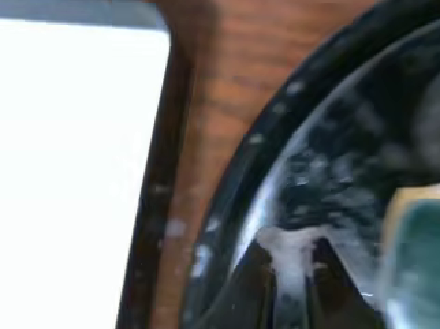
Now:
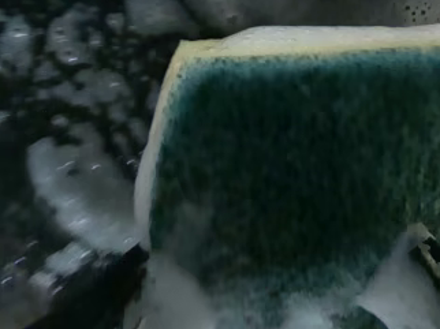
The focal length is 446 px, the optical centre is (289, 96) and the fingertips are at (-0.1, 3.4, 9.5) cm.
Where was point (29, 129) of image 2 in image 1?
[317, 217]
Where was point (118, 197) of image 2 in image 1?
[365, 264]
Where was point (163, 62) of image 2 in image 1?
[394, 186]
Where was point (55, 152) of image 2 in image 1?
[331, 232]
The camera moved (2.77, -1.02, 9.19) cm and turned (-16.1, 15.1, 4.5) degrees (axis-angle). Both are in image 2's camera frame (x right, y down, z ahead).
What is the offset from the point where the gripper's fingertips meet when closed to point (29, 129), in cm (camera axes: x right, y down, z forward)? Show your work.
Same point in image 1: (317, 217)
Lens distortion: small
Corrected for the turn = (317, 217) rotated by (16.1, -15.1, -4.5) degrees = (203, 91)
Disparity in x = 203 - 29 = 174 px
Pixels from centre = 203 - 289 = -86 px
Depth = (focal length * move right - pixels from centre * move ahead) / disparity = (446 * 2.77 - (-86) * 9.19) / 174 = (1235.42 - (-790.34)) / 174 = 2025.76 / 174 = 11.6 cm
Right of the camera = (x - centre x) * depth / focal length = (29 - 289) * 11.6 / 446 = -6.8 cm
Down from the camera = (y - centre y) * depth / focal length = (129 - 96) * 11.6 / 446 = 0.9 cm
Offset = (right, down, depth) - fingertips = (-6.8, 0.9, 11.6) - (-0.1, 3.4, 9.5) = (-6.7, -2.5, 2.1) cm
Between the fingers? no
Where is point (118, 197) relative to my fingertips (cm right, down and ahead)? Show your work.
Same point in image 1: (365, 264)
Lens distortion: small
Corrected for the turn = (365, 264) rotated by (16.1, -15.1, -4.5) degrees = (252, 128)
Disparity in x = 252 - 118 = 134 px
Pixels from centre = 252 - 289 = -37 px
Depth = (focal length * move right - pixels from centre * move ahead) / disparity = (446 * 2.77 - (-37) * 9.19) / 134 = (1235.42 - (-340.03)) / 134 = 1575.45 / 134 = 11.8 cm
Right of the camera = (x - centre x) * depth / focal length = (118 - 289) * 11.8 / 446 = -4.5 cm
Down from the camera = (y - centre y) * depth / focal length = (197 - 96) * 11.8 / 446 = 2.7 cm
Offset = (right, down, depth) - fingertips = (-4.5, 2.7, 11.8) - (-0.1, 3.4, 9.5) = (-4.4, -0.7, 2.3) cm
Between the fingers? no
